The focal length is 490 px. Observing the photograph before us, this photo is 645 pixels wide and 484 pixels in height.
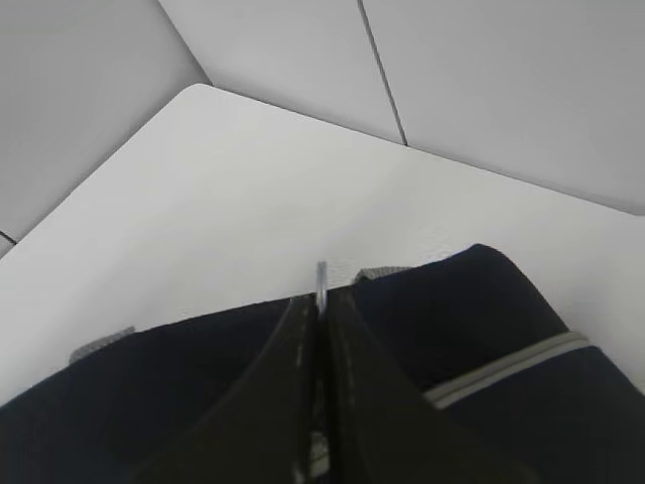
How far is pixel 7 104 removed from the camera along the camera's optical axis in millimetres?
608

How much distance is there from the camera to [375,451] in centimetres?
6.2

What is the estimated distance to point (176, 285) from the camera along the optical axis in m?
0.499

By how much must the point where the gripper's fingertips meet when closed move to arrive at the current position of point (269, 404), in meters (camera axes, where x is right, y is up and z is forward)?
(-0.007, -0.001, -0.047)

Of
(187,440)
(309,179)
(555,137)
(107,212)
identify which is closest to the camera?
(187,440)

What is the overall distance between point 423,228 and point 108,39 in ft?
1.663

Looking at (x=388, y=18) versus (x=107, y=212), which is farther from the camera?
(x=107, y=212)

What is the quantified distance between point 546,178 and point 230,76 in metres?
0.467

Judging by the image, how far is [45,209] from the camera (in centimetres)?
68.5

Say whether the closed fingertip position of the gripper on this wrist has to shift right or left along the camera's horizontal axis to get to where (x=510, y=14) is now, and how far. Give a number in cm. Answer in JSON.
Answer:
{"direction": "right", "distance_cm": 11.2}

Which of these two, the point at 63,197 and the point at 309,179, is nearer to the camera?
the point at 309,179

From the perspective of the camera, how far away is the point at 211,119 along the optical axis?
0.668 meters

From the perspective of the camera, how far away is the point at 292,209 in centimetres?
50.0

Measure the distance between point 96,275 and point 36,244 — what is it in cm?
14.9

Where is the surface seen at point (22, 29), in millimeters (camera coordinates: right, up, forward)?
(-358, 230, 590)

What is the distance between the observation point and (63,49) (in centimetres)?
62.8

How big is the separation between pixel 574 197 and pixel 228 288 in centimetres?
30.8

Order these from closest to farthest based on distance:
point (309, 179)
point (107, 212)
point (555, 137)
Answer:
point (555, 137) < point (309, 179) < point (107, 212)

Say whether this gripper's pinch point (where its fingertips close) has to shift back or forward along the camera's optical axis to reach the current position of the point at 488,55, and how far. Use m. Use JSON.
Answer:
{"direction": "forward", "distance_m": 0.212}

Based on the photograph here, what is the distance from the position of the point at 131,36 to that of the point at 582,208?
1.973 feet

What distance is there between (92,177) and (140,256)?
0.705 ft

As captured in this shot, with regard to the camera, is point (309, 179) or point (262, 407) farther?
point (309, 179)

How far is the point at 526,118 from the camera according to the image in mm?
354

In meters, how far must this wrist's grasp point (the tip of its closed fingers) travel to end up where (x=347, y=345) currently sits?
0.030

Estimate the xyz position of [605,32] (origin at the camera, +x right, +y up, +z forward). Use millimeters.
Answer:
(149, 102, 265)

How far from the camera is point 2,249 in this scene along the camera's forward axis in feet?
2.182

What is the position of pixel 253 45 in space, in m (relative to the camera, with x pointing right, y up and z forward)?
(-0.082, 0.204, 0.570)
